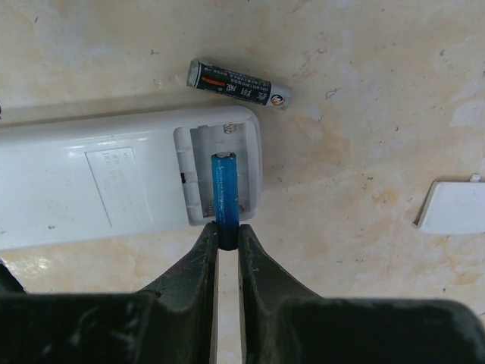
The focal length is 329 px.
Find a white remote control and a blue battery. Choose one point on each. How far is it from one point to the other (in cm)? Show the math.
White remote control: at (69, 186), depth ~ 13.2 cm
Blue battery: at (224, 194), depth ~ 13.2 cm
Offset in the image plane ~ 6.3 cm
Depth offset = 13.2 - 13.2 = 0.0 cm
Total distance = sqrt(offset in the image plane**2 + depth offset**2) = sqrt(6.3**2 + 0.0**2) = 6.3 cm
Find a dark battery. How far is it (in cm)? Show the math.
Pixel: (238, 85)
Edges: (189, 72), (288, 98)
Size in pixels = sqrt((288 - 189)**2 + (98 - 72)**2) = 102 px
Real size ~ 4.1 cm
Depth = focal length * real size / size in pixels = 329 * 4.1 / 102 = 13.2 cm
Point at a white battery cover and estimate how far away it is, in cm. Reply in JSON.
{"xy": [464, 206], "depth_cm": 18.4}
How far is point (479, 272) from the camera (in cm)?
22.9
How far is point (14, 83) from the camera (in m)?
0.124
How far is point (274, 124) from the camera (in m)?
0.147
